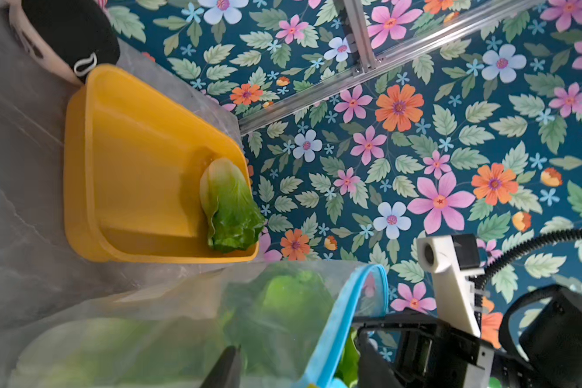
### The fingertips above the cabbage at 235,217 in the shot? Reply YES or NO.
NO

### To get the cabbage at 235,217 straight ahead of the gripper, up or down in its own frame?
down

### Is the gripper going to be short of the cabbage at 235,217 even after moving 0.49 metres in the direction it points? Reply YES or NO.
NO

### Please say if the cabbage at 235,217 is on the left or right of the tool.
left

